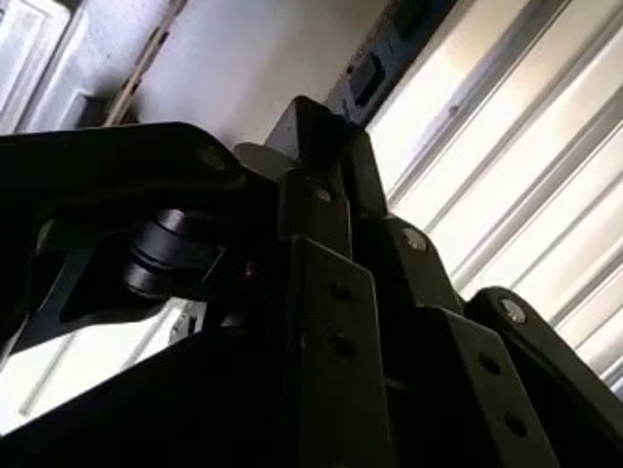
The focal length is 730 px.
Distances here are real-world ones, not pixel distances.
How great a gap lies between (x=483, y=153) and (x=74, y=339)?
150 mm

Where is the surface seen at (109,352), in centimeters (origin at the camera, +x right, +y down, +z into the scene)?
(-7.0, 4.1, 25.6)

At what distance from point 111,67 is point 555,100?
0.409 feet

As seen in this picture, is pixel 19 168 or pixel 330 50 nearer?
pixel 19 168

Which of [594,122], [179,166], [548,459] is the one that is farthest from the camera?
[594,122]

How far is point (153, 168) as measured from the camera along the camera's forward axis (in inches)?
3.94

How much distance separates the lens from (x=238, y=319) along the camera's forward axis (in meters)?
0.099

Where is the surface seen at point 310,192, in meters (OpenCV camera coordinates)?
(0.000, -0.007, 0.116)

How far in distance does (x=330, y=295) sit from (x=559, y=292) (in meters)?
0.182

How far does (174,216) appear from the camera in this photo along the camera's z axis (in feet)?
0.334

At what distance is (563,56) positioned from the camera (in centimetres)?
20.1

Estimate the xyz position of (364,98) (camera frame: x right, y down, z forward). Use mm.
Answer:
(11, -29, 155)

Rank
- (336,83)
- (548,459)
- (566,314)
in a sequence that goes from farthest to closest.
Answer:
1. (566,314)
2. (336,83)
3. (548,459)

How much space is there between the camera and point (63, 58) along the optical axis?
7.23 inches

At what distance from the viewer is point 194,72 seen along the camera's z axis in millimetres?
191

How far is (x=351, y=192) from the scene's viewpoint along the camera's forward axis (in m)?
0.128

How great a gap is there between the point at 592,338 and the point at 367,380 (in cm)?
20.9

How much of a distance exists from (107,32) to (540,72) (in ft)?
0.390

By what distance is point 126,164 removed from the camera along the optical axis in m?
0.098

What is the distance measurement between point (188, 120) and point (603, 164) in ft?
0.411

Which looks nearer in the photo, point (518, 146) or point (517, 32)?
point (517, 32)

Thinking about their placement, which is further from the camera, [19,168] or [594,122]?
[594,122]

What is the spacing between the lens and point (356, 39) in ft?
0.623
